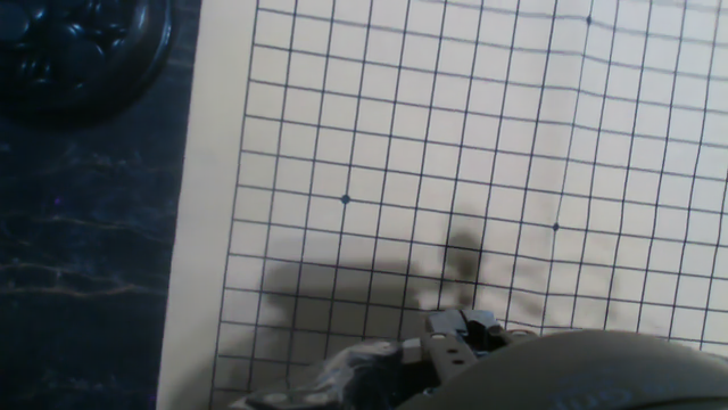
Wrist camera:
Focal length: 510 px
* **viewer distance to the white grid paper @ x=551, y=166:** 34.5 centimetres
